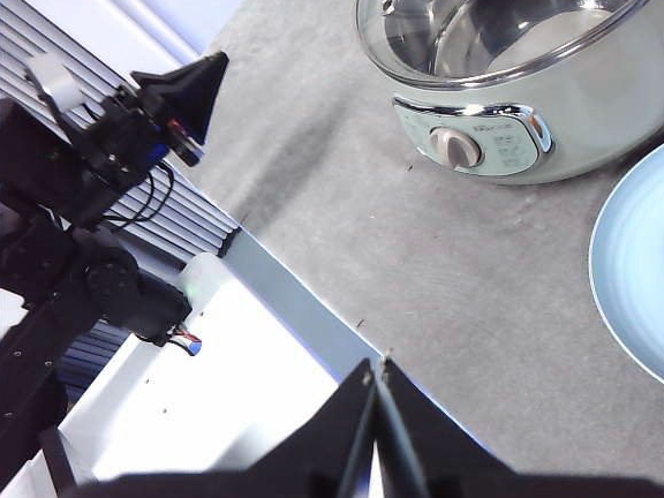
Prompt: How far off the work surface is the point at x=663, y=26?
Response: 4.3 in

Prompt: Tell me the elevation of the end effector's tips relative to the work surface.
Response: 10.1 in

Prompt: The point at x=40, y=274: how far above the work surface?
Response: 6.8 in

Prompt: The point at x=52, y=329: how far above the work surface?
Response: 5.5 in

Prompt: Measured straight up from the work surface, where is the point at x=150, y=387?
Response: 0.0 in

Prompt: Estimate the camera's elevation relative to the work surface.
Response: 14.6 in

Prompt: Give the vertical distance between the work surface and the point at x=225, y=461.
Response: 0.0 in

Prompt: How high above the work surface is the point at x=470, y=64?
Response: 1.5 in

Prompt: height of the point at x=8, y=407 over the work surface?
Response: 5.2 in

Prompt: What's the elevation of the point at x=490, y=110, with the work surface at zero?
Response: 4.5 in

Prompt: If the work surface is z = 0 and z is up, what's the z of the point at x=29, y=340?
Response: 5.9 in

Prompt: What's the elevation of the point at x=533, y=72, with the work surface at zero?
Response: 5.2 in

